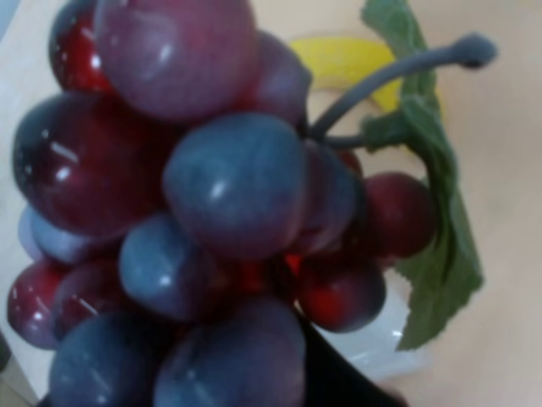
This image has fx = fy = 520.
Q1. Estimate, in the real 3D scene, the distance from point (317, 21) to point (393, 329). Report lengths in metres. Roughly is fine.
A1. about 0.22 m

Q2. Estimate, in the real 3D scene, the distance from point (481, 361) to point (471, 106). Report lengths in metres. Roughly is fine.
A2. about 0.14 m

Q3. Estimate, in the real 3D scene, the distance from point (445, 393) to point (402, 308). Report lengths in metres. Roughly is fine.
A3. about 0.06 m

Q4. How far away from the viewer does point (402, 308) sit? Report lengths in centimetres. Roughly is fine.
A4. about 27 cm

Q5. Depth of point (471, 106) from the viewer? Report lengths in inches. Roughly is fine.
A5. about 12 in

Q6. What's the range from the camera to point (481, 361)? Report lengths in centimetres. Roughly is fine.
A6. about 28 cm

